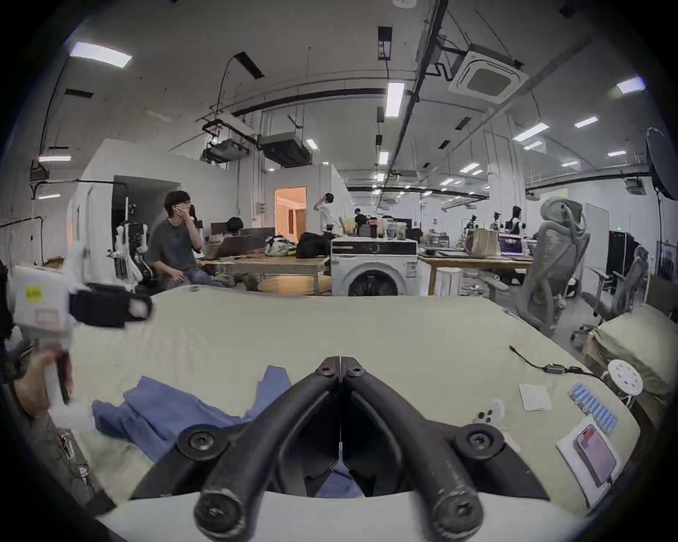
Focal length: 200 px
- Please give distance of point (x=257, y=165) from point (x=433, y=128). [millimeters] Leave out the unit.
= 6634
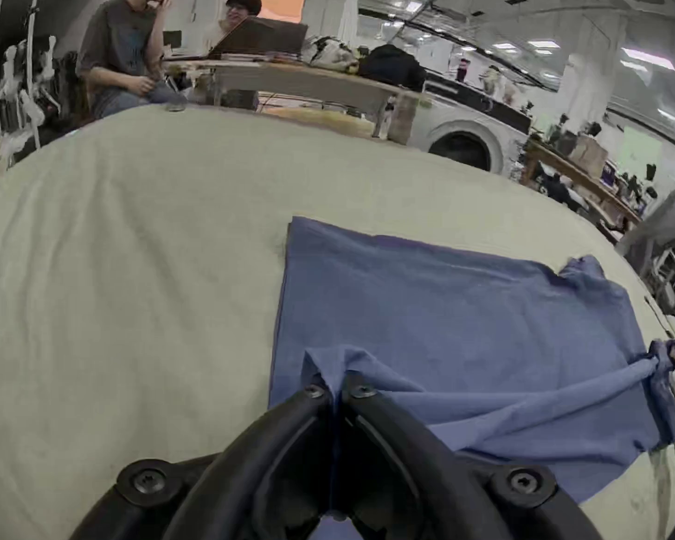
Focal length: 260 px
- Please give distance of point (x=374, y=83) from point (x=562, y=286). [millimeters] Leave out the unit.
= 827
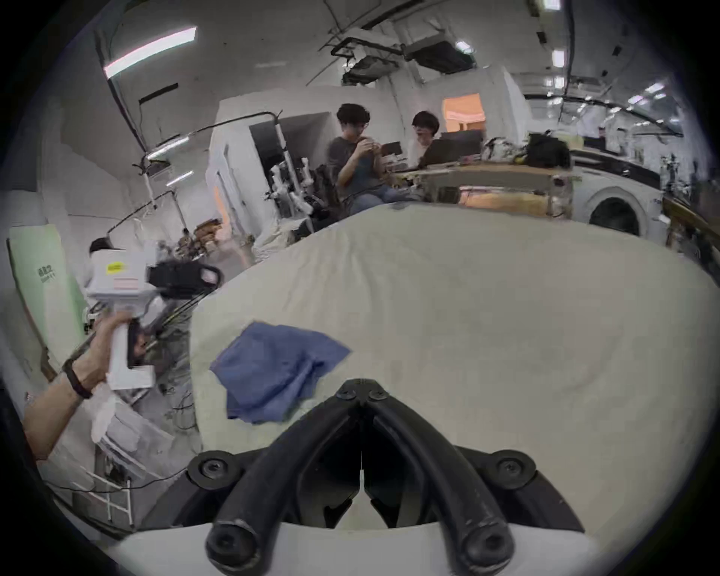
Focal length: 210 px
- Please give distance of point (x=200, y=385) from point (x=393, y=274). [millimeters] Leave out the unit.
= 484
